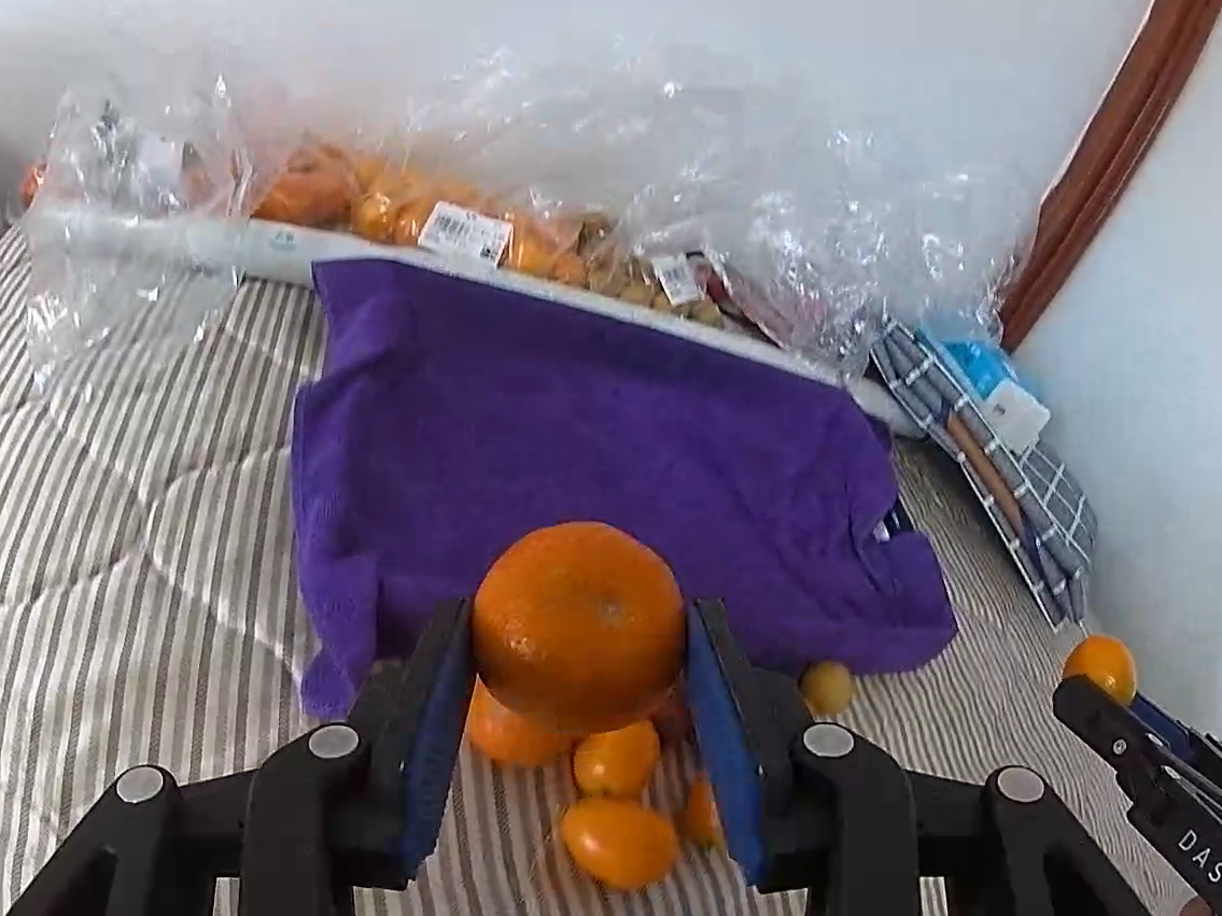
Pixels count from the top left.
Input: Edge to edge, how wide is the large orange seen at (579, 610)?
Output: ~3.7 centimetres
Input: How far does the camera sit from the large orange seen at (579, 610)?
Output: ~10.8 centimetres
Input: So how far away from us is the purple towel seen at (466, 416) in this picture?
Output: ~34.0 centimetres
